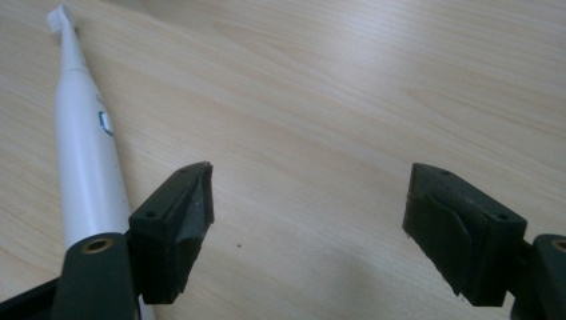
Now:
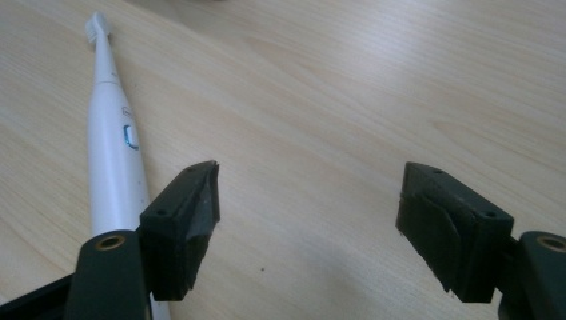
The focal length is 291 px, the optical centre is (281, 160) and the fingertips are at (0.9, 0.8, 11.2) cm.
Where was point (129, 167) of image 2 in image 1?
[101, 155]
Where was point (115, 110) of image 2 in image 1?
[86, 97]
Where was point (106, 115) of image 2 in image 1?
[75, 103]
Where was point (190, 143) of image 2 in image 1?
[160, 128]
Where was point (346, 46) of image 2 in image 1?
[319, 25]
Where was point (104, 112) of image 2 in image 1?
[74, 100]
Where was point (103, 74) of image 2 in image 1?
[70, 62]
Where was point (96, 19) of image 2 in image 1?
[62, 9]
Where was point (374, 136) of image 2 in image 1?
[348, 108]
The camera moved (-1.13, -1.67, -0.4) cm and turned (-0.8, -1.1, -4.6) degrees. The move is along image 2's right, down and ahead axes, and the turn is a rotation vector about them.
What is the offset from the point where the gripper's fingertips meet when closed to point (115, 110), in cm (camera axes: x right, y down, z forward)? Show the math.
Match in image 1: (86, 97)
Lens distortion: small
Corrected for the turn = (86, 97) rotated by (0.8, 1.1, 4.6) degrees = (99, 78)
Disparity in y = 78 − 110 = -32 px
Pixels from centre = 78 − 160 = -82 px
Depth = (focal length × move down − pixels from centre × move ahead) ÷ disparity = (291 × (-1.67) − (-82) × (-0.4)) ÷ (-32) = (-485.97 − 32.8) ÷ (-32) = -518.77 ÷ (-32) = 16.2 cm
Right of the camera ≈ -9.4 cm
Down from the camera ≈ -2.9 cm
Offset = (right, down, depth) − fingertips = (-9.4, -2.9, 16.2) − (0.9, 0.8, 11.2) = (-10.3, -3.7, 5.0) cm
Between the fingers? no
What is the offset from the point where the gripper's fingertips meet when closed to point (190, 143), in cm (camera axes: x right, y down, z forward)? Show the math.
Match in image 1: (160, 128)
Lens distortion: small
Corrected for the turn = (160, 128) rotated by (0.8, 1.1, 4.6) degrees = (169, 115)
Disparity in y = 115 − 143 = -28 px
Pixels from centre = 115 − 160 = -45 px
Depth = (focal length × move down − pixels from centre × move ahead) ÷ disparity = (291 × (-1.67) − (-45) × (-0.4)) ÷ (-28) = (-485.97 − 18) ÷ (-28) = -503.97 ÷ (-28) = 18.0 cm
Right of the camera = (x − centre x) × depth ÷ focal length = (190 − 281) × 18.0 ÷ 291 = -5.6 cm
Down from the camera = (y − centre y) × depth ÷ focal length = (143 − 160) × 18.0 ÷ 291 = -1.1 cm
Offset = (right, down, depth) − fingertips = (-5.6, -1.1, 18.0) − (0.9, 0.8, 11.2) = (-6.5, -1.9, 6.8) cm
Between the fingers? no
